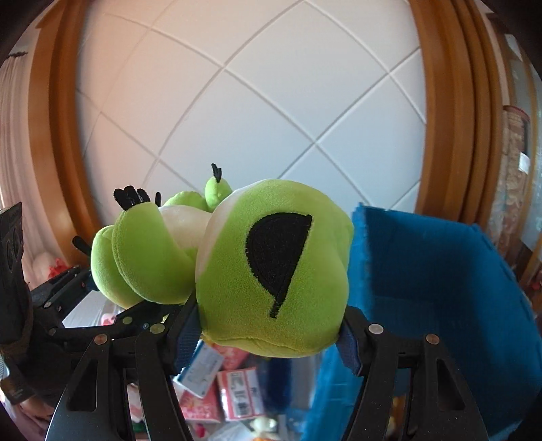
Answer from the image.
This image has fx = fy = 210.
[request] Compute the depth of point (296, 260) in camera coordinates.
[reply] 8.2cm.
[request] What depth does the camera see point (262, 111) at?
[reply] 59.6cm.
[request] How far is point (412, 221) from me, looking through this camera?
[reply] 45.0cm.
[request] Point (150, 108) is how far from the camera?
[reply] 57.5cm.
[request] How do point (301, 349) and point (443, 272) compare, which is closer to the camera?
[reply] Point (301, 349).
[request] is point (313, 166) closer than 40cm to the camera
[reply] No.
